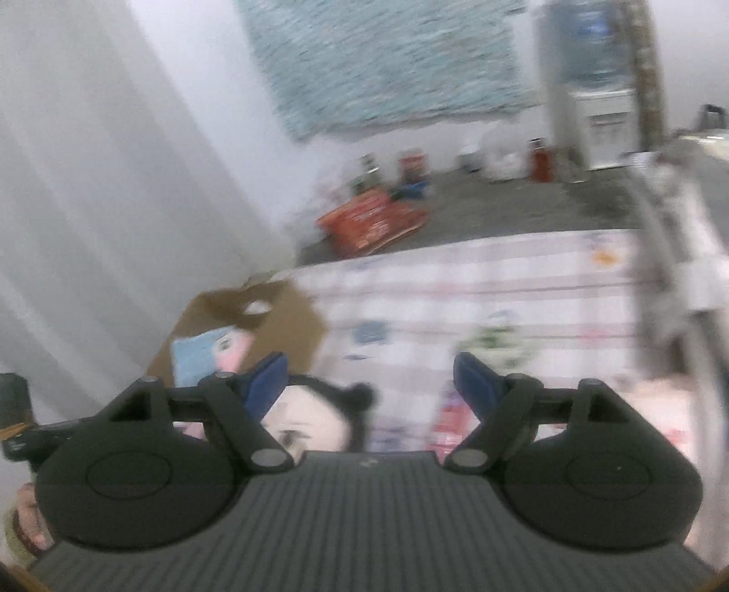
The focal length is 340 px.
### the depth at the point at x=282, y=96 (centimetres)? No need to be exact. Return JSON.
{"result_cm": 143}

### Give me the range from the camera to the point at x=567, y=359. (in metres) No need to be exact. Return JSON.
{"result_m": 0.36}

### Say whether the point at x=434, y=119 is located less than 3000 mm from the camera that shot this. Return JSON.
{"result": true}

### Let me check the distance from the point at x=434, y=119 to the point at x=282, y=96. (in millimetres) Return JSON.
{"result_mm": 747}

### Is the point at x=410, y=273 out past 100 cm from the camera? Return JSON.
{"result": false}

